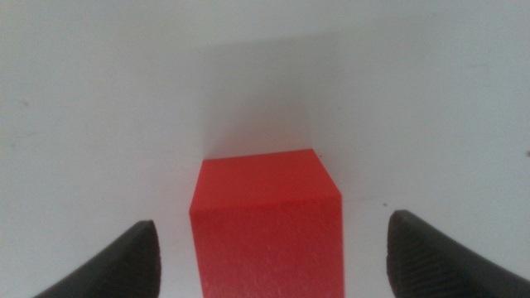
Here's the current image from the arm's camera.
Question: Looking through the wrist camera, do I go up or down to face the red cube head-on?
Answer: up

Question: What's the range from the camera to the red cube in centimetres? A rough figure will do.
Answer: 12

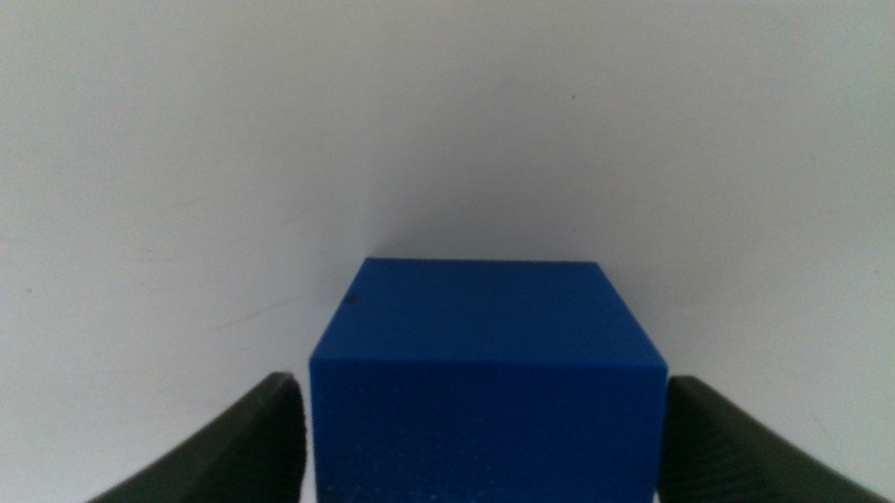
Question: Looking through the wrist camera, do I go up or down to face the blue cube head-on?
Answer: up

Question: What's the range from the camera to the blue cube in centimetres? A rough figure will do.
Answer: 9

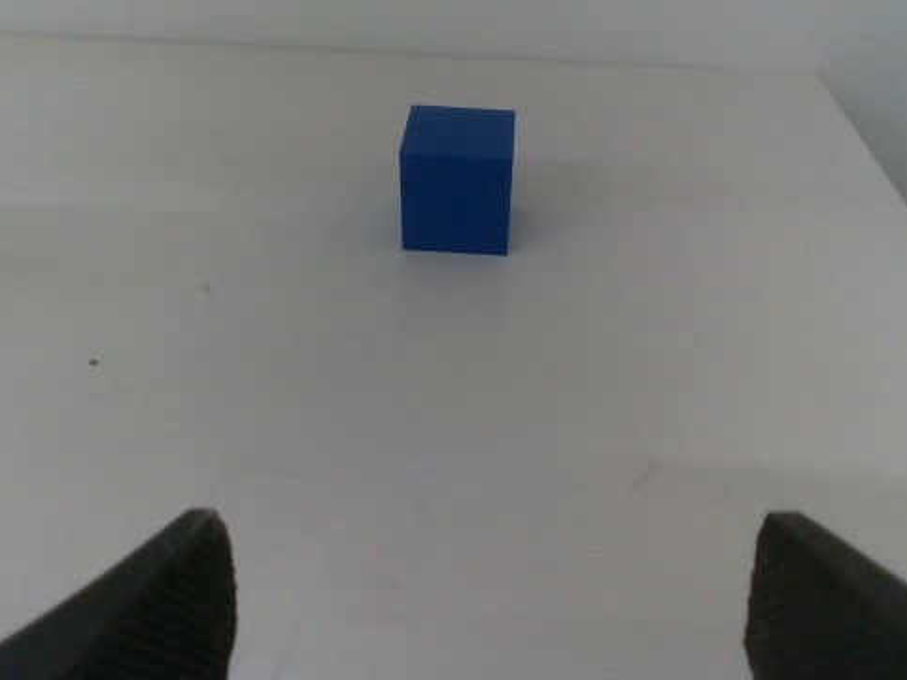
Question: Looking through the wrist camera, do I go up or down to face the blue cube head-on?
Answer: up

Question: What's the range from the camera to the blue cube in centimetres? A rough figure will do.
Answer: 39

